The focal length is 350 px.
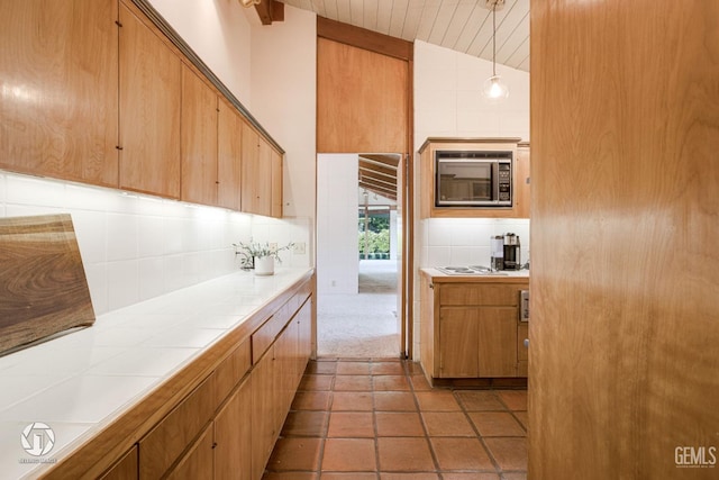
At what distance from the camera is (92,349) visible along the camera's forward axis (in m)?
1.09

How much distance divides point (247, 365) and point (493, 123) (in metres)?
3.18

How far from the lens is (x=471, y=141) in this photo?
313cm

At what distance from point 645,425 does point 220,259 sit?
8.88 ft

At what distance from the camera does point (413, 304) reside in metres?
3.53

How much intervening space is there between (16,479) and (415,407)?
2.43 metres

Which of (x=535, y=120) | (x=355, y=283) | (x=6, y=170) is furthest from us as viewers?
(x=355, y=283)

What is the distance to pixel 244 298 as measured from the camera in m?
1.88

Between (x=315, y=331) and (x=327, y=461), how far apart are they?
169 centimetres

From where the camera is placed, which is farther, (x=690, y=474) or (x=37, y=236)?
(x=37, y=236)

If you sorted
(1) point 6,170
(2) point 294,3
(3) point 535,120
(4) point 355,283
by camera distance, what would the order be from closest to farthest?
(1) point 6,170
(3) point 535,120
(2) point 294,3
(4) point 355,283

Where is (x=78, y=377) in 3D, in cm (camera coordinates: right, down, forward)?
(-70, 34, 88)

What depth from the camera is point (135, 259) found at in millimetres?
1763

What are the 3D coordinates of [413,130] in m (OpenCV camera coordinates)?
(0.54, -1.08, 3.49)

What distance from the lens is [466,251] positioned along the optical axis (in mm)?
3500

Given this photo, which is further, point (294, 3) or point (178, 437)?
point (294, 3)

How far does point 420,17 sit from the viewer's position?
3.08 m

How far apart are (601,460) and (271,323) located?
1480 mm

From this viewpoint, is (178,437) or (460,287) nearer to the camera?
(178,437)

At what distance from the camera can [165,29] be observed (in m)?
1.48

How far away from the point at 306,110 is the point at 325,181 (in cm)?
366

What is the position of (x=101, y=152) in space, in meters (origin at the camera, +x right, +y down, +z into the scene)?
(-0.83, -0.28, 1.14)

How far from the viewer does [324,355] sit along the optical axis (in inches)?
142
